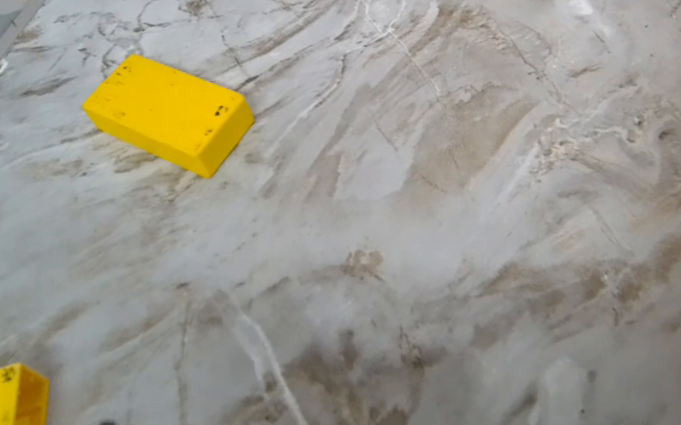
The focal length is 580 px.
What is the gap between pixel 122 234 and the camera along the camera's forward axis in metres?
0.221

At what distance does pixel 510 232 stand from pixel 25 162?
19.4 cm

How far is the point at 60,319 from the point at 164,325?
0.037 meters

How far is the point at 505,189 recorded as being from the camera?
20.0cm

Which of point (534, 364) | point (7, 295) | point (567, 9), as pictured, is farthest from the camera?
point (567, 9)

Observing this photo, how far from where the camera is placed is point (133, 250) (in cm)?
21.7

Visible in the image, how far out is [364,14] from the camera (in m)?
0.260

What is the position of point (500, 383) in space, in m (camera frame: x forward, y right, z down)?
(0.169, 0.047, 0.045)

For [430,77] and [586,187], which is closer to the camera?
[586,187]

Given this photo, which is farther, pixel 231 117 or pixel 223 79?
pixel 223 79

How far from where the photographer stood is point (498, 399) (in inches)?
6.59

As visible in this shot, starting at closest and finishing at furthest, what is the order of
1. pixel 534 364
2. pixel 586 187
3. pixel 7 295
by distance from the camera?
pixel 534 364 → pixel 586 187 → pixel 7 295

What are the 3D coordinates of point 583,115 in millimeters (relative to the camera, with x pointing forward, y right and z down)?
(209, 94, -34)

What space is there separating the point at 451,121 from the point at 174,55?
13.2 cm

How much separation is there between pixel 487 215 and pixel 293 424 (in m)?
0.086

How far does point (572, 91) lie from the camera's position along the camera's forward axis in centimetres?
21.6

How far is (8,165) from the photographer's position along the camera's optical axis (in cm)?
24.9

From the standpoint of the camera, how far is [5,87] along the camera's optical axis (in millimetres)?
276

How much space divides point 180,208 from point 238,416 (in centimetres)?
7.7

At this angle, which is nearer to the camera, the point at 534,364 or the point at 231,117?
the point at 534,364

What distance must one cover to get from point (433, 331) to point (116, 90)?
15.6 cm

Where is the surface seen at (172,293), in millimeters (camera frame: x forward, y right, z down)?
(205, -54, 24)

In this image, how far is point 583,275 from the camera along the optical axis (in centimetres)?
17.9
